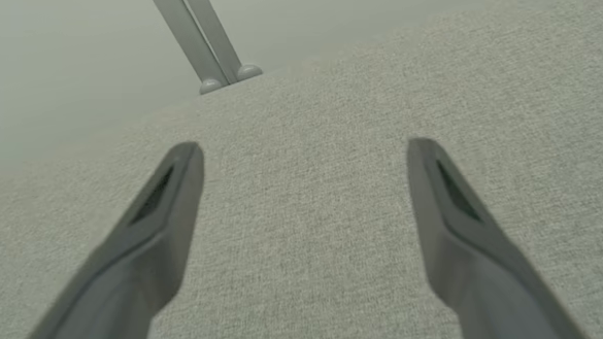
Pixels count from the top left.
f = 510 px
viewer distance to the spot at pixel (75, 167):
440 millimetres
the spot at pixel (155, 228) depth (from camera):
85 millimetres
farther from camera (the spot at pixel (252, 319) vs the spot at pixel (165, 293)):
The spot at pixel (252, 319)
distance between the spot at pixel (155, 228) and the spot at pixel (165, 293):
11 millimetres
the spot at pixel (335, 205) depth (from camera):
277 millimetres
